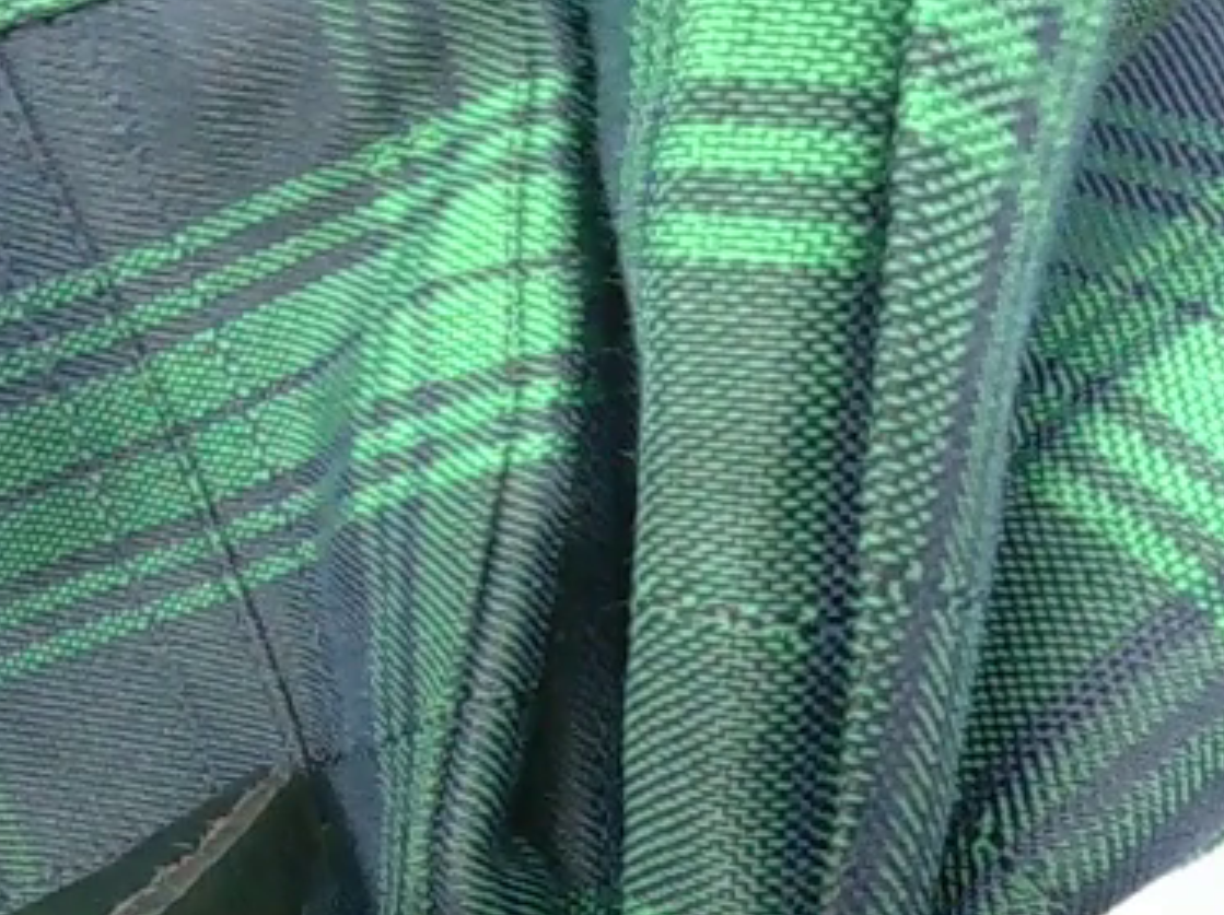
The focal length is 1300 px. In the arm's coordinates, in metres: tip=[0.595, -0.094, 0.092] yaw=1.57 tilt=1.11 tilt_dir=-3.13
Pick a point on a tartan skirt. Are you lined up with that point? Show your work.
Tartan skirt: at (815, 490)
Where the gripper would land if lowered straight down: (545, 793)
Error right in the image ≈ 0.023 m
Error up in the image ≈ 0.013 m
Image right, in the arm's axes = (cos(yaw), sin(yaw)) = (cos(1.57), sin(1.57)) = (0.001, 1.000)
Image up, in the arm's axes = (-sin(yaw), cos(yaw)) = (-1.000, 0.001)
Move = error right * image right + error up * image up = 0.023 * (0.001, 1.000) + 0.013 * (-1.000, 0.001) = (-0.013, 0.023) m
Target = tip + move = (0.595, -0.094) + (-0.013, 0.023) = (0.582, -0.071) m
Distance to move = sqrt((-0.013)^2 + 0.023^2) = 0.026 m
Lined up (within 0.02 m)? 0.026 >= 0.02, so no
